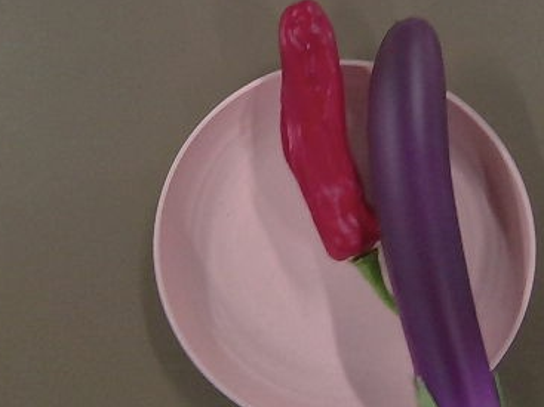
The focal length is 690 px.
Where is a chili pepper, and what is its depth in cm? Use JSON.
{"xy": [314, 141], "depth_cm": 34.2}
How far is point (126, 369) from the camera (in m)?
0.387
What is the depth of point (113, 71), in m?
0.413
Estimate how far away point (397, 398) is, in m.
0.356
